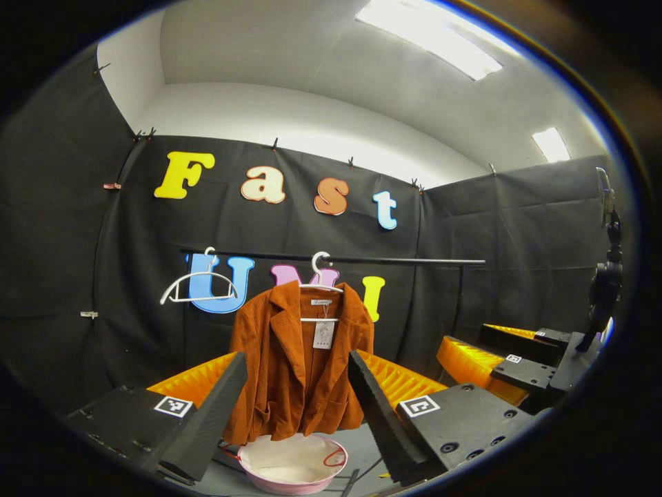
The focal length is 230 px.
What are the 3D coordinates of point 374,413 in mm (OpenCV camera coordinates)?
(28, 97, 83)

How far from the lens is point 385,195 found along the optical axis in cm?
134.7

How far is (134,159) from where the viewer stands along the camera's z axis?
795 mm

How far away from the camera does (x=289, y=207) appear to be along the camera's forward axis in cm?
113.2

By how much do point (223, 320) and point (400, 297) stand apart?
0.962 metres

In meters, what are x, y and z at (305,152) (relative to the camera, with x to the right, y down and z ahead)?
(-0.141, -0.696, 1.287)

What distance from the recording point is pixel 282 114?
176.8 centimetres

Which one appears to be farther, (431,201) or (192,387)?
(431,201)

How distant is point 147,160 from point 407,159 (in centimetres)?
226.3

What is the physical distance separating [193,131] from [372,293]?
206.6cm

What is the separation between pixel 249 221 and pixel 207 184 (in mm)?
331

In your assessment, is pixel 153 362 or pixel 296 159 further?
pixel 296 159

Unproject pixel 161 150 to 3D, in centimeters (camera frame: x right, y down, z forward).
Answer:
(-95.5, -67.2, 88.6)

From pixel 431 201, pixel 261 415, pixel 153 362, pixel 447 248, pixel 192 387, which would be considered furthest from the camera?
pixel 431 201

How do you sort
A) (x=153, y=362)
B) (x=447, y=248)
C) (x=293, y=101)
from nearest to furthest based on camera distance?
(x=153, y=362)
(x=447, y=248)
(x=293, y=101)

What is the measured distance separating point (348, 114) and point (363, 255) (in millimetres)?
1865

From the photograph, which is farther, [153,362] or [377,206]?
[377,206]

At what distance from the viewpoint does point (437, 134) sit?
2.188 m

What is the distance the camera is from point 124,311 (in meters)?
0.669

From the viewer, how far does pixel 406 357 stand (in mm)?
1123

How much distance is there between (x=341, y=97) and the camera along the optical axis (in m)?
1.960

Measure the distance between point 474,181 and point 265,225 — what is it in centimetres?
140.7

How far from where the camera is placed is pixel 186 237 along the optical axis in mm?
874
